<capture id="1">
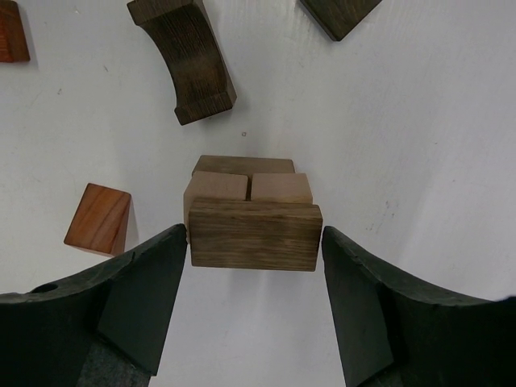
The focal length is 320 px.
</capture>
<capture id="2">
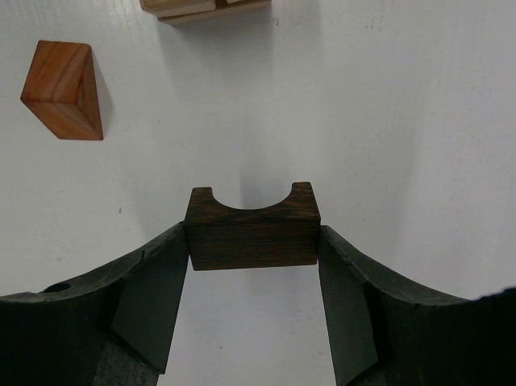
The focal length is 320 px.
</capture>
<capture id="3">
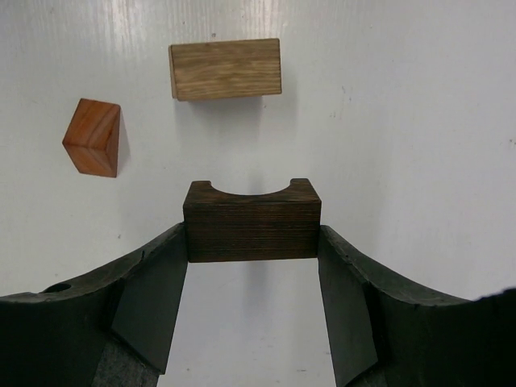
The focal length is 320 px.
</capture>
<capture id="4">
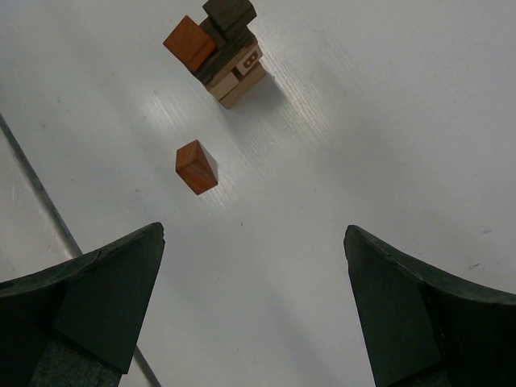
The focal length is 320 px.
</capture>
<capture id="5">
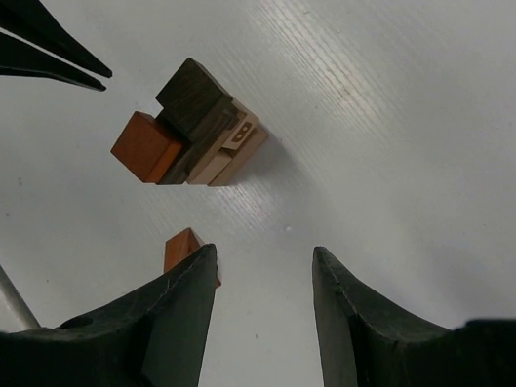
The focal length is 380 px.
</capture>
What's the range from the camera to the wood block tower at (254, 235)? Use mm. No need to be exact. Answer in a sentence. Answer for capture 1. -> Seen from the camera, the wood block tower at (254, 235) lies at a depth of 142 mm.
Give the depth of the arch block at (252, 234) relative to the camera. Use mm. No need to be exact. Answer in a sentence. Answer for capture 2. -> The camera's distance to the arch block at (252, 234) comes out to 140 mm.
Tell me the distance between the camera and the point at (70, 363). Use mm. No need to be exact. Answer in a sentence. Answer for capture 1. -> The distance between the lens and the point at (70, 363) is 65 mm.
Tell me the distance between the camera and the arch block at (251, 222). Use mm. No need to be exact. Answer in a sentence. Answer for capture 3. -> Relative to the camera, the arch block at (251, 222) sits at a depth of 138 mm.
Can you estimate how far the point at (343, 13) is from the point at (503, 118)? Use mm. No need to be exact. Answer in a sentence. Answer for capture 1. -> The actual distance between the point at (503, 118) and the point at (343, 13) is close to 121 mm.
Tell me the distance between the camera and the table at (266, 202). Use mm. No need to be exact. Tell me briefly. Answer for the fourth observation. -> The depth of the table at (266, 202) is 354 mm.
